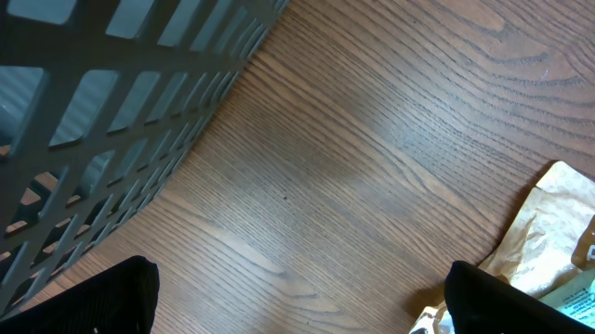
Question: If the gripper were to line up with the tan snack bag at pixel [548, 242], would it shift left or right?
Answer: right

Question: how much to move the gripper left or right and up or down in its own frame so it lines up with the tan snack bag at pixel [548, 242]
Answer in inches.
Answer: 7.7 to the right / 3.3 down

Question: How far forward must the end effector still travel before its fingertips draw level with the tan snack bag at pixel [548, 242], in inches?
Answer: 4.5

